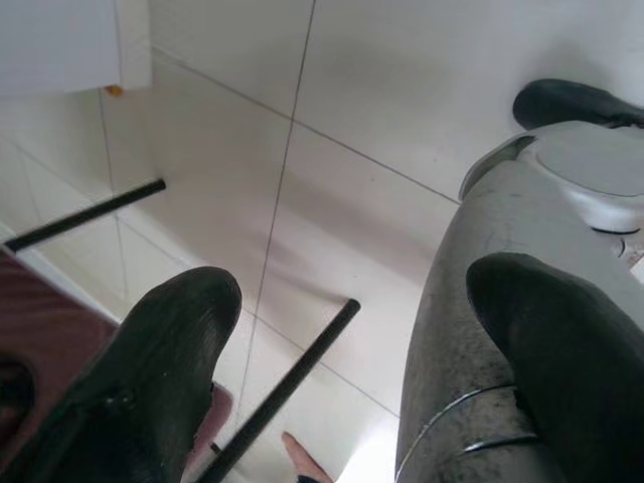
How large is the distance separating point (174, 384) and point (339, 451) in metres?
1.16

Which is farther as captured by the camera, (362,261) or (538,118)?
(362,261)

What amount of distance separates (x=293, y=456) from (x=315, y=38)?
3.713ft

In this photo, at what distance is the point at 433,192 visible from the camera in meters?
0.62

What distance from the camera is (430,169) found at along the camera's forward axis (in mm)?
609

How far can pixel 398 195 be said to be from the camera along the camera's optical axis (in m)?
0.66

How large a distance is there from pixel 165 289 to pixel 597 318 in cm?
7.9

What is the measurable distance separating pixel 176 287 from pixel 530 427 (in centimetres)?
7.7

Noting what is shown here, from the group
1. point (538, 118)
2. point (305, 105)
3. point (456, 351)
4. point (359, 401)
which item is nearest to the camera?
point (456, 351)

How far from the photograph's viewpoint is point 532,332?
79mm

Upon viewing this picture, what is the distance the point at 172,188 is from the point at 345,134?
54.8 centimetres

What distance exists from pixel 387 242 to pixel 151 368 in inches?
25.98

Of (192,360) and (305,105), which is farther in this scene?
(305,105)

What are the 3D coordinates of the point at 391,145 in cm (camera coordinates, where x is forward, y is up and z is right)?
(62.9, 13.4, 11.0)

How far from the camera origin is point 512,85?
506 mm

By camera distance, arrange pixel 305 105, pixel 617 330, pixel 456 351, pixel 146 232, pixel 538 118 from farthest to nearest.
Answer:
pixel 146 232 > pixel 305 105 > pixel 538 118 > pixel 456 351 > pixel 617 330

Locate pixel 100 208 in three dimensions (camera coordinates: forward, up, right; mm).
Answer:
(910, 53, -490)

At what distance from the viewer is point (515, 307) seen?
8.5cm

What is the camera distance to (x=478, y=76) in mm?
523

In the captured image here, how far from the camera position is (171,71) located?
2.781 feet

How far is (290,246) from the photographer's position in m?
0.86

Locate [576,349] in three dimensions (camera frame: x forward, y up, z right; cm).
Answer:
(6.8, -2.0, 4.3)

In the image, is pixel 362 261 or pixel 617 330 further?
pixel 362 261
